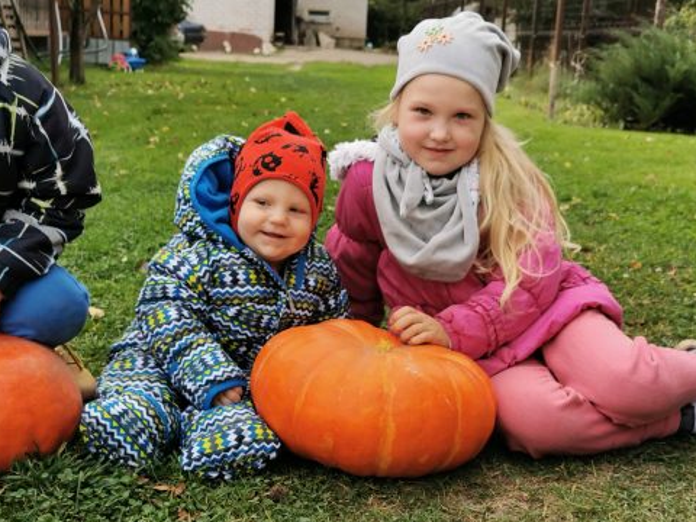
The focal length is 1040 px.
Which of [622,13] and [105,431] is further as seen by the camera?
[622,13]

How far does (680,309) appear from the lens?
4783 millimetres

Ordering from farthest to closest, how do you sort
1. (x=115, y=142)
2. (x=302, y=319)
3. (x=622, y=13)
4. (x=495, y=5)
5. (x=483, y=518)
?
(x=495, y=5) → (x=622, y=13) → (x=115, y=142) → (x=302, y=319) → (x=483, y=518)

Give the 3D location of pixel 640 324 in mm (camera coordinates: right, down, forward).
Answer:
(1280, 278, 4529)

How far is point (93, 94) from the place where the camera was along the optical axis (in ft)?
43.4

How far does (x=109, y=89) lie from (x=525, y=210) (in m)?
11.7

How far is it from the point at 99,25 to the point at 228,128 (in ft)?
35.7

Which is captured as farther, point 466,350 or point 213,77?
point 213,77

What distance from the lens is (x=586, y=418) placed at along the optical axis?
315cm

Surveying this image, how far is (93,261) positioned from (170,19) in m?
17.5

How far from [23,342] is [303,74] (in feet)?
60.7

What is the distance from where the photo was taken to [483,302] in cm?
334

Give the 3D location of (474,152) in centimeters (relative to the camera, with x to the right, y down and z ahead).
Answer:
(42, -35, 344)

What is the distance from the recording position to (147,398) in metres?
3.09

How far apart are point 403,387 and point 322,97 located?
12.2 metres

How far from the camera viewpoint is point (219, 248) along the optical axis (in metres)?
3.39

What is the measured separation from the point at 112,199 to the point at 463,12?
363 centimetres

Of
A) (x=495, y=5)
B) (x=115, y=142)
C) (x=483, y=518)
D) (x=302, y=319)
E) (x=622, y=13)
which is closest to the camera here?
(x=483, y=518)

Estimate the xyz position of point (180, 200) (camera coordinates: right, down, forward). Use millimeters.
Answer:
(-556, -197, 3460)

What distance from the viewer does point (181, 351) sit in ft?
11.0

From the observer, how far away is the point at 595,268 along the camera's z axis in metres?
5.55

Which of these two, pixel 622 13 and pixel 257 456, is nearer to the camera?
pixel 257 456

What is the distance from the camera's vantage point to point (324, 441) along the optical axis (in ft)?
9.58
